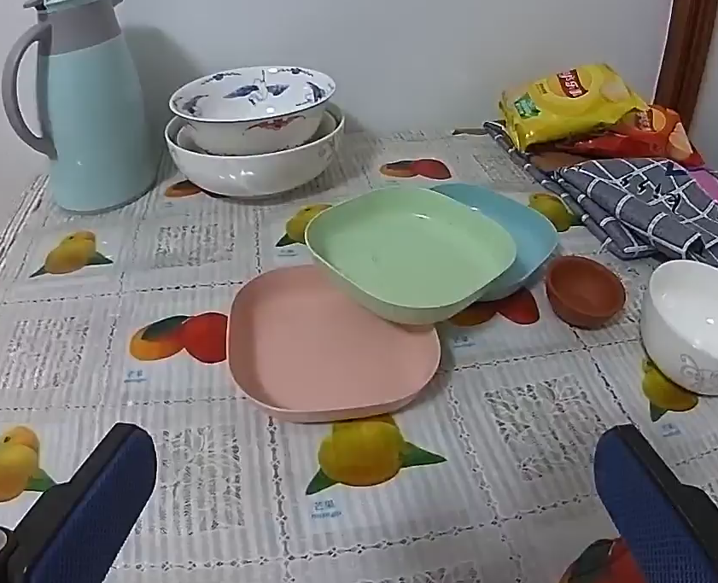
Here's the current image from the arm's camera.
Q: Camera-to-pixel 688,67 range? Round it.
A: 69 cm
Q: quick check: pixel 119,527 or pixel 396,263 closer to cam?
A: pixel 119,527
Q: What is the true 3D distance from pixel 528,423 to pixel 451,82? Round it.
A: 52 cm
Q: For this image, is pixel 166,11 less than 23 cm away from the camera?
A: no
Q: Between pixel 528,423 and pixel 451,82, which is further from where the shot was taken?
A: pixel 451,82
